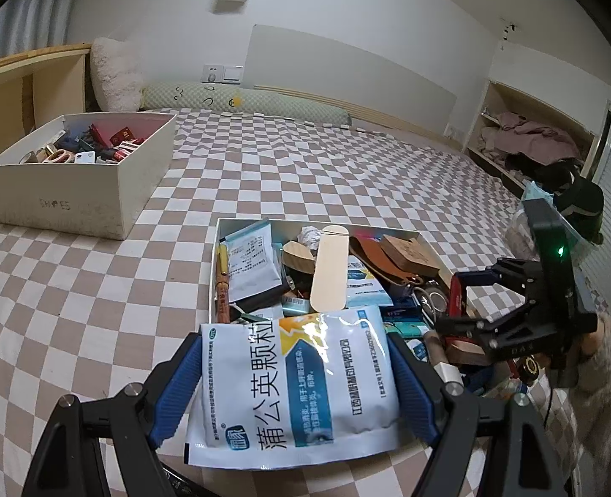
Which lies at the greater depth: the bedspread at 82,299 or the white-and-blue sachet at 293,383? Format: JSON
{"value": "bedspread"}
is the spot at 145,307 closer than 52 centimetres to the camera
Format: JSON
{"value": true}
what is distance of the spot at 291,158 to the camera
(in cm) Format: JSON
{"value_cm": 61.1}
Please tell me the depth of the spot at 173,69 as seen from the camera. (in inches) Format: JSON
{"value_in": 31.4}
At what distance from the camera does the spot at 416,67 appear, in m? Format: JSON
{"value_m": 1.017}
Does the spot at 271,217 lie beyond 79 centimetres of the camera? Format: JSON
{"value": false}
